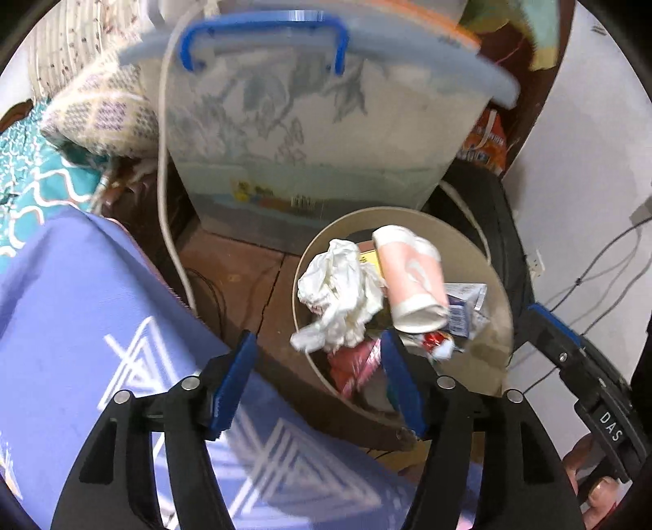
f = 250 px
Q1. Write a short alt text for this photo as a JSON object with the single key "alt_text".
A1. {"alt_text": "A black gripper with blue-tipped jaws above a round bin of trash, beside a clear storage tub and patterned fabric"}

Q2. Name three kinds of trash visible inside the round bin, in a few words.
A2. Paper cup, crumpled tissue, wrappers

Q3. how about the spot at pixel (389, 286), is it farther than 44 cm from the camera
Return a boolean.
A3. false

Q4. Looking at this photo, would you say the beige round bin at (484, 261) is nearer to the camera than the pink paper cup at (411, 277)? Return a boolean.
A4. false

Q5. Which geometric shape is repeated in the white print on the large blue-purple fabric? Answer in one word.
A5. Triangle

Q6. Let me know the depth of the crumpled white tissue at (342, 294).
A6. approximately 15.3 cm

